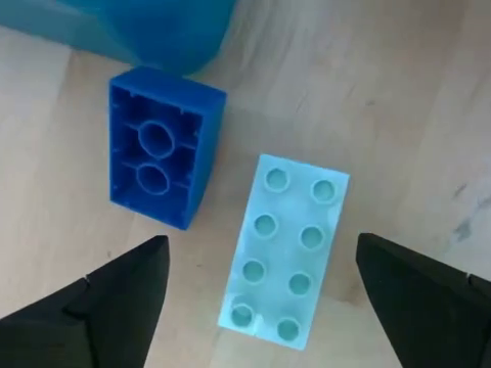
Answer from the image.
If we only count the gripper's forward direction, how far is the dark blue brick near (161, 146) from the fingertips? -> 0.4 inches.
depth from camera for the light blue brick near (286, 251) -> 4.4 inches.
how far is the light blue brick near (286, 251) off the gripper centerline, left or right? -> Right 0.4 inches.
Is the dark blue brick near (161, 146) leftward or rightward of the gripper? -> Left.
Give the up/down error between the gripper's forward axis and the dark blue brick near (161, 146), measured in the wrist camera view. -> Up 1.2 inches.
